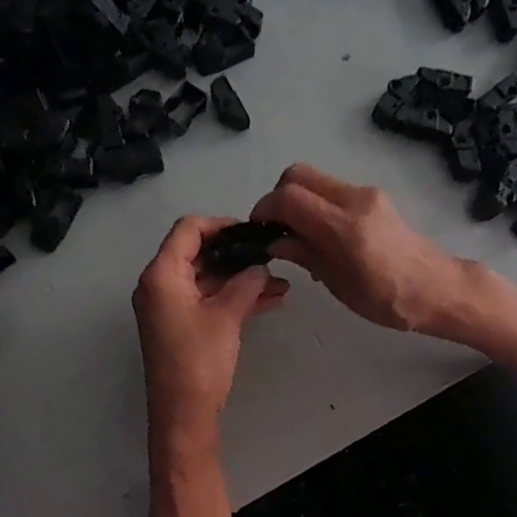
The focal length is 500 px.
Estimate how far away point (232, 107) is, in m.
0.40
